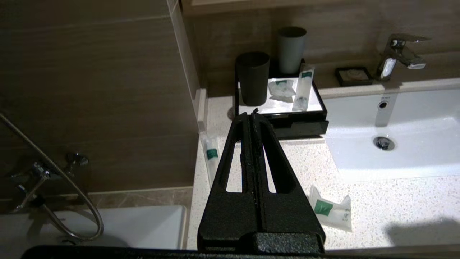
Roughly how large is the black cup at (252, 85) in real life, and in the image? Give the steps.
Physical size ≈ 12.5 cm
Edges: (252, 52), (252, 105)
Size in the image = 105 - 52 = 53 px
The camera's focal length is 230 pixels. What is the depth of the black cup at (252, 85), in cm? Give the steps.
Depth = focal length · physical size / size in the image = 230 · 12.5 / 53 = 54.2 cm
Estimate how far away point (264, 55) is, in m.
0.525
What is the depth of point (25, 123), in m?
0.589
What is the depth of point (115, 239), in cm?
67.7
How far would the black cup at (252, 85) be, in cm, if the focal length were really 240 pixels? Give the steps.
Depth = focal length · physical size / size in the image = 240 · 12.5 / 53 = 56.6 cm
